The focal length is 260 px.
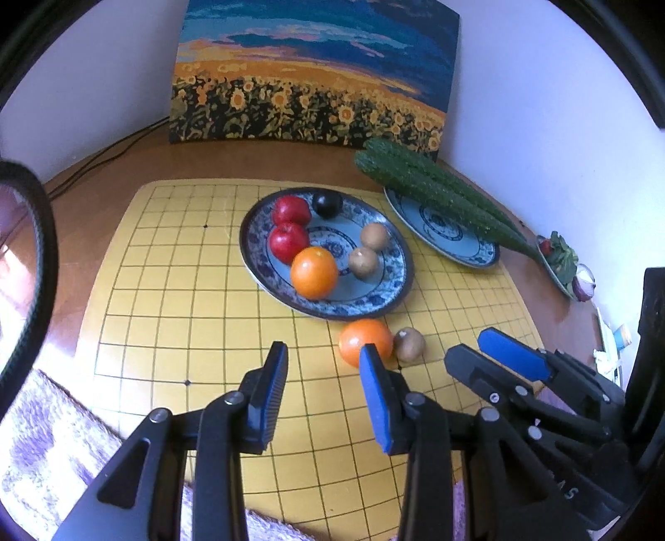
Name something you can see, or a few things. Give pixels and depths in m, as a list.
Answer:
- yellow board (166, 291): 0.158 m
- fruit plate (386, 303): 0.185 m

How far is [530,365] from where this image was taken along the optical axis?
0.373ft

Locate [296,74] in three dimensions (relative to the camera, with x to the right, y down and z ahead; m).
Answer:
(-0.037, -0.311, 0.283)

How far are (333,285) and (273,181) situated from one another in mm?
164

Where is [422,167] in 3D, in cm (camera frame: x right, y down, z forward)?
(13.0, -14.9, 28.3)

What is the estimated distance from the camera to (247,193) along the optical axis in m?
0.241

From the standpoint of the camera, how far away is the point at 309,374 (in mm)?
151

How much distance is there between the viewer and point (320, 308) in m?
0.171

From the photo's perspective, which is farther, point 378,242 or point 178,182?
point 178,182

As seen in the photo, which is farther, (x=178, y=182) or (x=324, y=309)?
(x=178, y=182)

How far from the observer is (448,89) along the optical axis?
1.139ft

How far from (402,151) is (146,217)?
304mm

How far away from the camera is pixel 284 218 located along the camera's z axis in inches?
7.60

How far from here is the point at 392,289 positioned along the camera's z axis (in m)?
0.198

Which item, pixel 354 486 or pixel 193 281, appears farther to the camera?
pixel 193 281

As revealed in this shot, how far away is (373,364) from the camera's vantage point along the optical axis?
0.099 meters

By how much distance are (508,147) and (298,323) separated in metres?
0.562

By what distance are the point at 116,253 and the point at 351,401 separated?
218 millimetres
